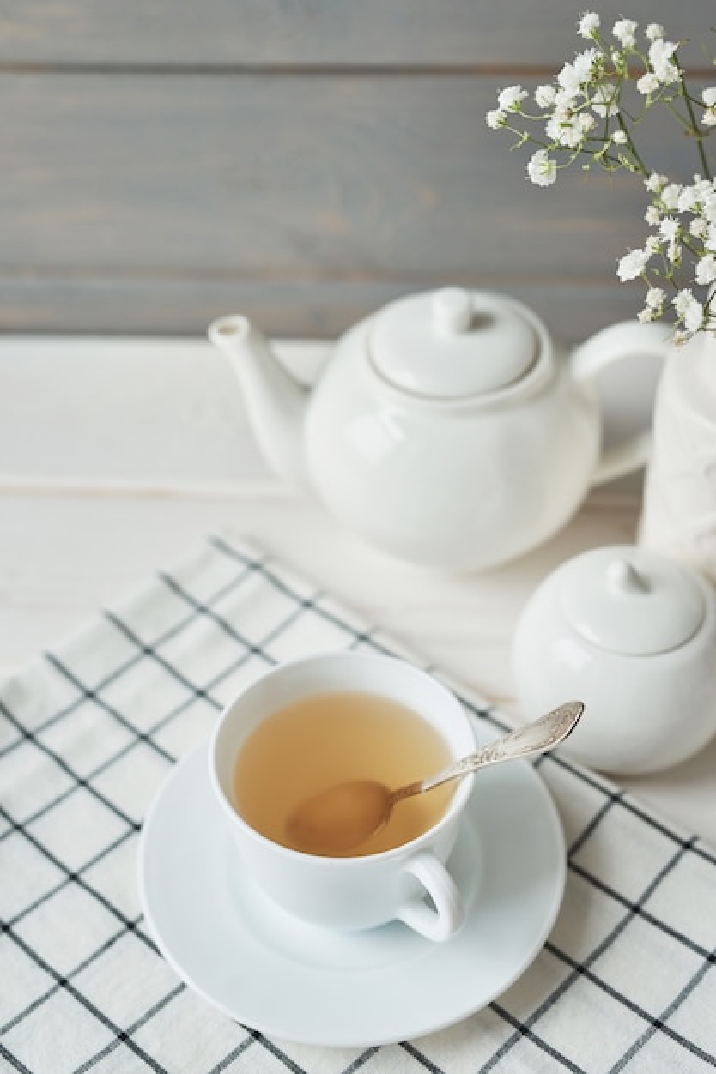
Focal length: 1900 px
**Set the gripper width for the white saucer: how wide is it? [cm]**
15.6 centimetres.

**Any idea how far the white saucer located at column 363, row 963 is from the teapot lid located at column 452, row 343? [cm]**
28.1 centimetres.

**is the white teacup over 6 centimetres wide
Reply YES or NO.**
YES.

